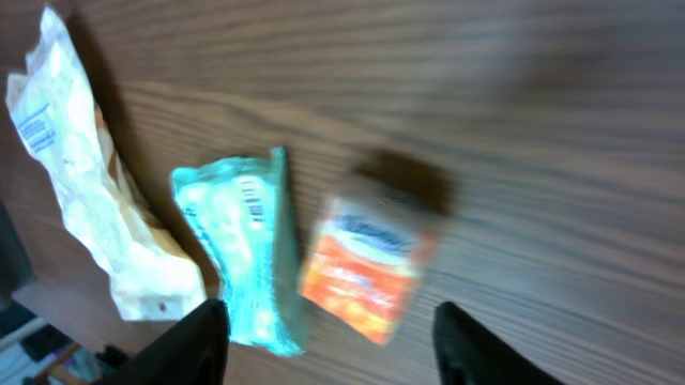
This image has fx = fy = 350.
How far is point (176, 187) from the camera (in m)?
0.211
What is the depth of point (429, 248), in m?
0.142
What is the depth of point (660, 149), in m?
0.115
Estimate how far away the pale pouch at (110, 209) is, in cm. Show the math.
Actual size: about 22.3 cm
Edges: (26, 56), (171, 319)
Size in the image = sqrt((171 - 26)^2 + (319 - 56)^2) = 300 px
Depth = focal length * actual size / size in the image = 350 * 22.3 / 300 = 26.0 cm
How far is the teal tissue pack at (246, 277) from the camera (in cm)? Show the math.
Actual size: about 11.2 cm
Edges: (226, 158), (259, 346)
Size in the image = sqrt((259 - 226)^2 + (346 - 158)^2) = 191 px
Depth = focal length * actual size / size in the image = 350 * 11.2 / 191 = 20.5 cm
